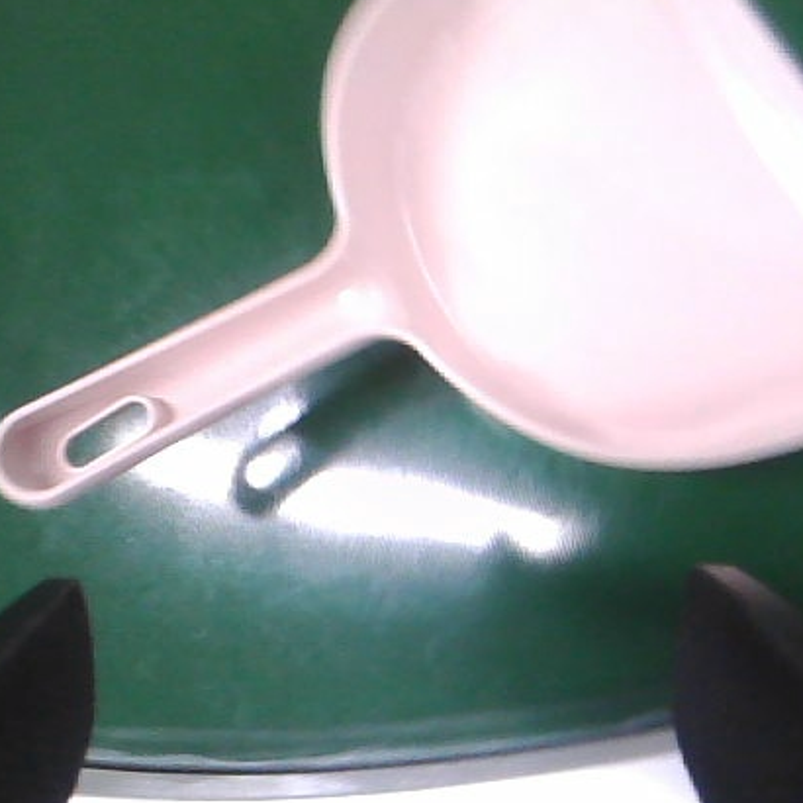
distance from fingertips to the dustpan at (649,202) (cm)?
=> Roughly 26.3 centimetres.
